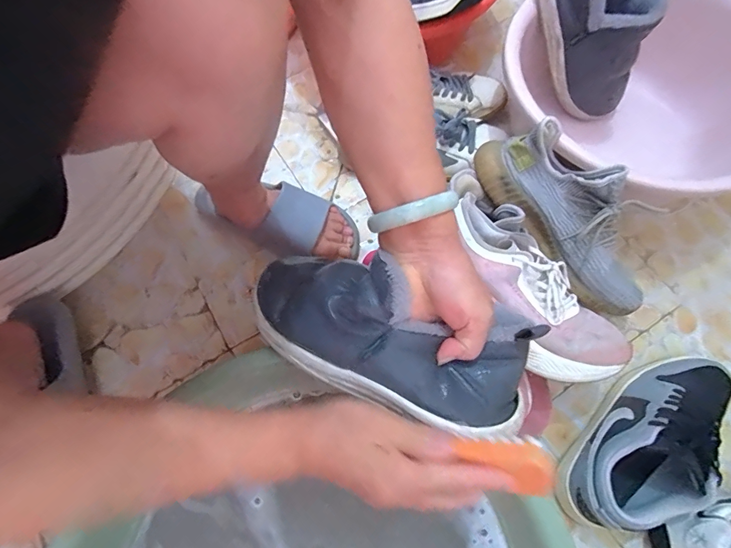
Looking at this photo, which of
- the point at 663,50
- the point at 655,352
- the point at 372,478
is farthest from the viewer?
the point at 663,50

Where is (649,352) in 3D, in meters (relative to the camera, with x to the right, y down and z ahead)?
(0.392, 0.108, 0.529)

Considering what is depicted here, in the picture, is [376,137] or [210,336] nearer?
[376,137]

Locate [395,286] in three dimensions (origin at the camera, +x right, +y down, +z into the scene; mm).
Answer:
(23, 9, 295)

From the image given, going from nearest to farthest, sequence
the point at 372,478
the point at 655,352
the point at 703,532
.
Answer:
1. the point at 372,478
2. the point at 703,532
3. the point at 655,352

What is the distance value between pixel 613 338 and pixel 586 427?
0.417 ft

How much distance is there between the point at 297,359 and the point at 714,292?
24.10 inches

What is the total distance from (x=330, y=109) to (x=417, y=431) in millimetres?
253

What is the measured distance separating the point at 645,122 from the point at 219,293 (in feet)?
2.52

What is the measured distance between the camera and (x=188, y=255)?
0.60 metres

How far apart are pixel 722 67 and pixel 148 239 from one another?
0.89 meters

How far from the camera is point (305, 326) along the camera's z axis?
33.6 cm

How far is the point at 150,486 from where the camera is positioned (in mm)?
264

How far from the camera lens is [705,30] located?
554 millimetres

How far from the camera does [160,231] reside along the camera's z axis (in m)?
0.62

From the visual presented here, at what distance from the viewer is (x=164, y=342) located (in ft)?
1.85

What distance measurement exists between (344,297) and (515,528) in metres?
0.27

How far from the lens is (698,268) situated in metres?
0.57

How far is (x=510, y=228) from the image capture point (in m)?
0.47

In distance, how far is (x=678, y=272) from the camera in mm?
567

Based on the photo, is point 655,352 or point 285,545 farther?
point 655,352

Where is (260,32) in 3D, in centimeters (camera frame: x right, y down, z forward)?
(-5.8, -13.4, 21.8)

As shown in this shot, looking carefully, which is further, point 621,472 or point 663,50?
point 663,50
